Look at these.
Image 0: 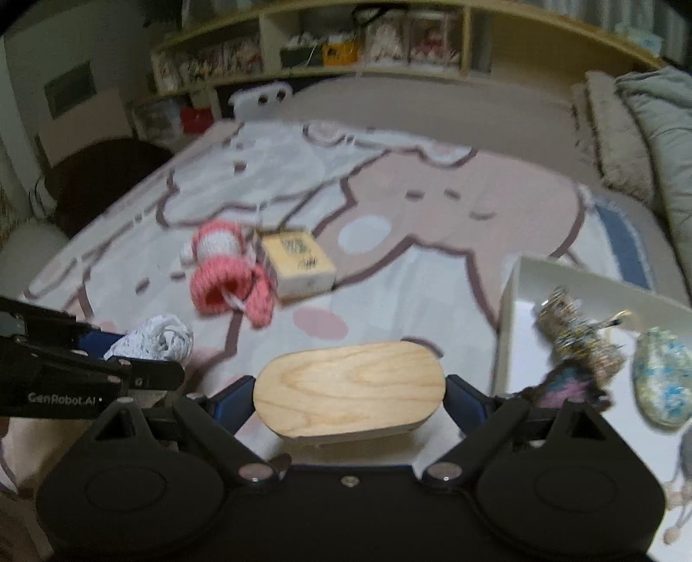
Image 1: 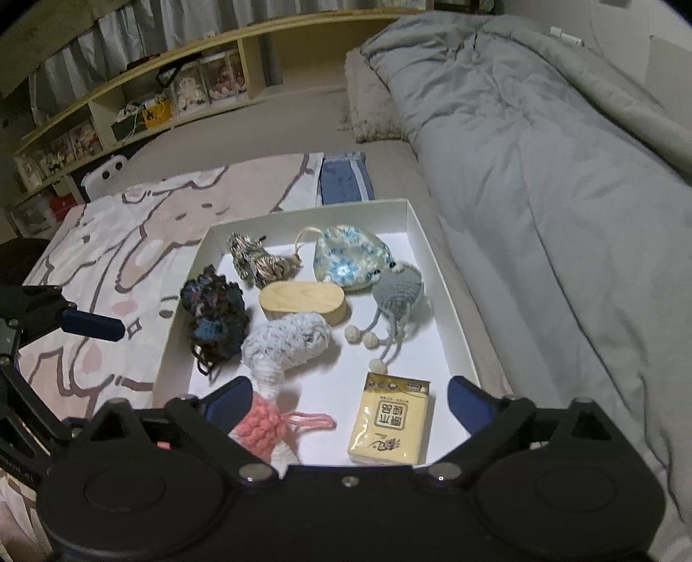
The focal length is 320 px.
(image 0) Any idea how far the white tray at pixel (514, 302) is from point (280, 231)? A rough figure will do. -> approx 21 centimeters
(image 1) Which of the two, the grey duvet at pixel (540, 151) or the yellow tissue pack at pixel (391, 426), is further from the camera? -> Looks like the grey duvet.
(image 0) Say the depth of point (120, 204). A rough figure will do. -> Around 40 centimeters.
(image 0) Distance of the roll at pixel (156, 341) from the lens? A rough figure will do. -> Its depth is about 16 centimeters.
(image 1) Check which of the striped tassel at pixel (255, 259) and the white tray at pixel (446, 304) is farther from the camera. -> The striped tassel.
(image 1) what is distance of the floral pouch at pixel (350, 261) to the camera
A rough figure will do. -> 35 centimeters from the camera.
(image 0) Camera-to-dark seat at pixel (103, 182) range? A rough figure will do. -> The depth is 76 centimeters.
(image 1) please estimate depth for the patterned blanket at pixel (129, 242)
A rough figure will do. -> 48 centimeters from the camera.
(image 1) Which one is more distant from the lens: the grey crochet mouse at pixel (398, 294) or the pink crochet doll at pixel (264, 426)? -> Probably the grey crochet mouse.
